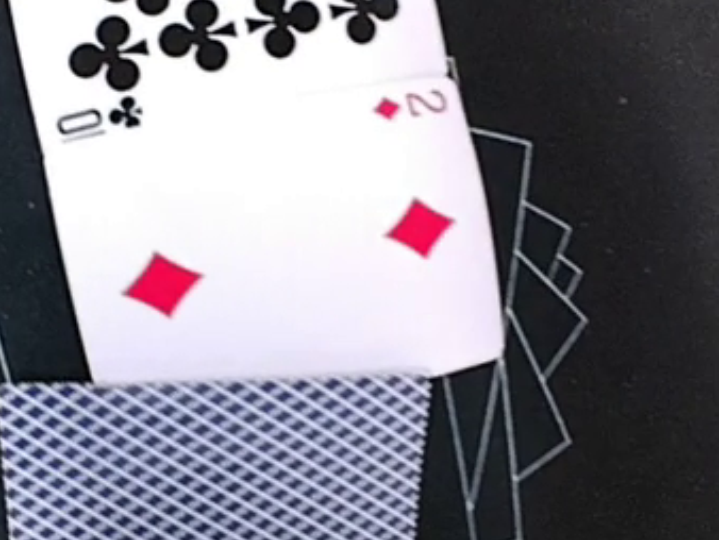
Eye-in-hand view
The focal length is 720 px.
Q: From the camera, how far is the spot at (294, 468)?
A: 140 mm.
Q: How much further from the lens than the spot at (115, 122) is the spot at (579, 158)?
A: 34 mm.
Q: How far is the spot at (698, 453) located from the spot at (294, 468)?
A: 112 mm.
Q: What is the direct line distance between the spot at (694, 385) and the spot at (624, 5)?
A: 99 mm.
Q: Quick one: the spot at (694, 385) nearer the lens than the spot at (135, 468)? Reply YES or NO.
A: NO.
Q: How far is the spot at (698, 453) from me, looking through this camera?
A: 177 mm.
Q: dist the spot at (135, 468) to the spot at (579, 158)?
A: 119 mm.
